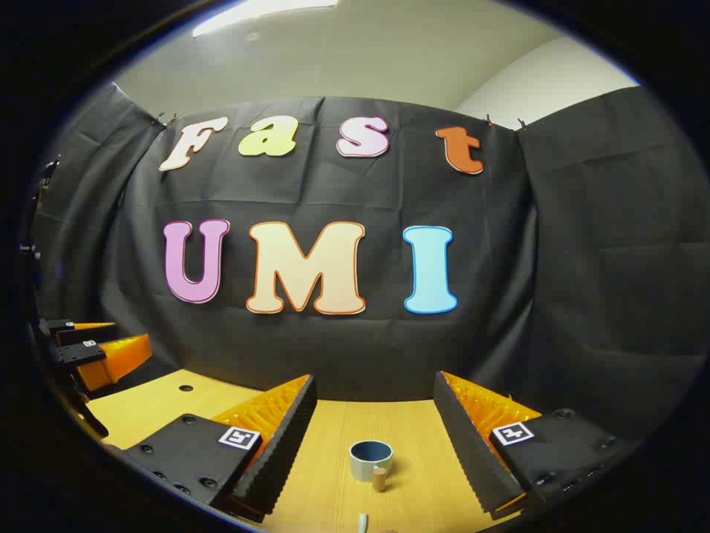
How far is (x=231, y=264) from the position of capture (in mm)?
666

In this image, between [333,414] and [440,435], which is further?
[333,414]

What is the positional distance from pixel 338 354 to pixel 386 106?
3.728ft

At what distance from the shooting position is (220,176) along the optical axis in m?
0.671

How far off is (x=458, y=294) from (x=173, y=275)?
921 mm

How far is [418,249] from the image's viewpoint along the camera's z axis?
2.358ft

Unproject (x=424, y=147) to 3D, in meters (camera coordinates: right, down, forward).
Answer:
(0.265, -0.536, 0.802)

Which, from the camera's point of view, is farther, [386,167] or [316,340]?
[386,167]

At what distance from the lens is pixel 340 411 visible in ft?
1.937

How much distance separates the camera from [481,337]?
696 millimetres

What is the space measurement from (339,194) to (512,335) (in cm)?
83.4

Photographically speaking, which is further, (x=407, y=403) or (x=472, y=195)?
(x=472, y=195)

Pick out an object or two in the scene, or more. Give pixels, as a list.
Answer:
- wooden desktop [152, 408]

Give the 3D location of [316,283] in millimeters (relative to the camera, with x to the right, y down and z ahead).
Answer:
(-115, 58, 696)

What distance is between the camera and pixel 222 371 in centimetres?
63.5

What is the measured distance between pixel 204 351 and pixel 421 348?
705 mm

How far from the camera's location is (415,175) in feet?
2.551

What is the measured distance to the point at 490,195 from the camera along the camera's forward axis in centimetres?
78.2
